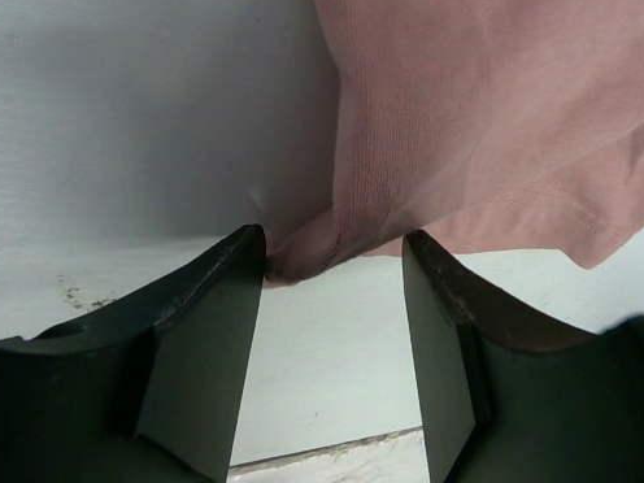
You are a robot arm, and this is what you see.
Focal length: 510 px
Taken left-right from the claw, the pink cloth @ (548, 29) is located 5.6 cm to the right.
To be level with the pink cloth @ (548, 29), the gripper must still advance 3.0 cm.
